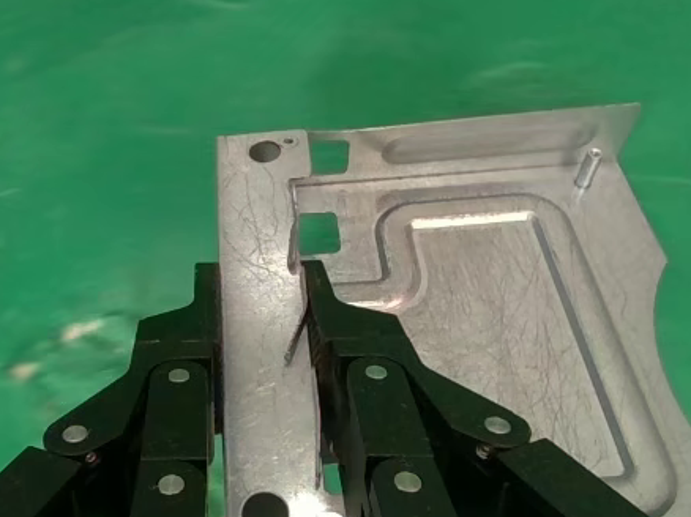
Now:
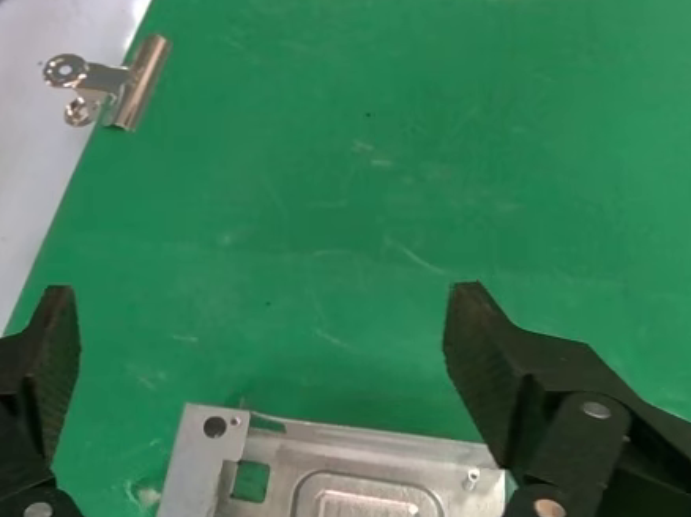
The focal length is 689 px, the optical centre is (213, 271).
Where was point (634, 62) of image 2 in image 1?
out of view
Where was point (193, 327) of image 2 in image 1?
[11, 177]
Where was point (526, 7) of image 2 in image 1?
out of view
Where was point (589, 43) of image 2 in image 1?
out of view
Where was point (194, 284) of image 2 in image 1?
out of view
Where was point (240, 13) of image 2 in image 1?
out of view
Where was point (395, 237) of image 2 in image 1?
out of view
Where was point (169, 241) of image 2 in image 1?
out of view
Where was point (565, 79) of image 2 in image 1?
out of view
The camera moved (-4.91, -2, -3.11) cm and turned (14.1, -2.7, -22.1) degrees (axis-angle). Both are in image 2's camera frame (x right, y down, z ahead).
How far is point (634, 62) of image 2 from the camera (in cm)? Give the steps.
Match in image 1: out of view, so can't triangulate
Estimated depth ≈ 34.5 cm
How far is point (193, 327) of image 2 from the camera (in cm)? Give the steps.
Match in image 1: (11, 177)
Lens distortion: small
Corrected for the turn = (11, 177) rotated by (-14.1, 2.7, 22.1) degrees = (65, 282)
Disparity in x = 65 - 193 = -128 px
Pixels from centre = 65 - 213 = -148 px
Depth = (focal length × move right - pixels from centre × move ahead) / disparity = (689 × (-4.91) - (-148) × (-3.11)) / (-128) = (-3382.99 - 460.28) / (-128) = -3843.27 / (-128) = 30.0 cm
